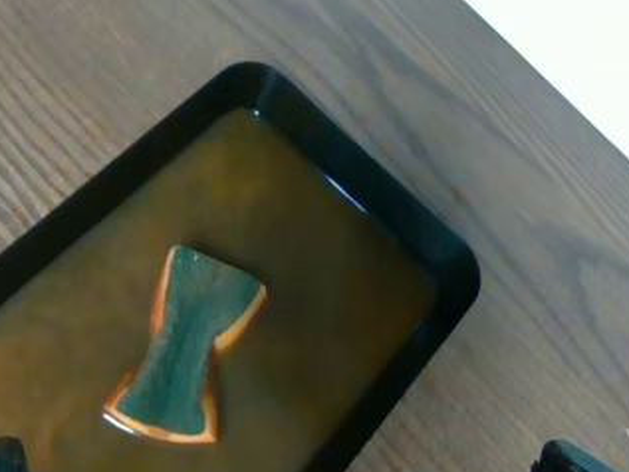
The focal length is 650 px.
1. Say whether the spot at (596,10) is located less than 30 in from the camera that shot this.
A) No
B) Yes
B
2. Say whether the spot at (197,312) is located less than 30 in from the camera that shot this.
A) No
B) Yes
B
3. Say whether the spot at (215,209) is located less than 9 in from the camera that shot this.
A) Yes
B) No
B
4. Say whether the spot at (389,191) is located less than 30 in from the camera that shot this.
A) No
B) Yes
B
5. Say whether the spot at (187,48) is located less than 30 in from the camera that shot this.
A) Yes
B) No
A
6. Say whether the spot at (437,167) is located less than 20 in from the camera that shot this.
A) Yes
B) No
A
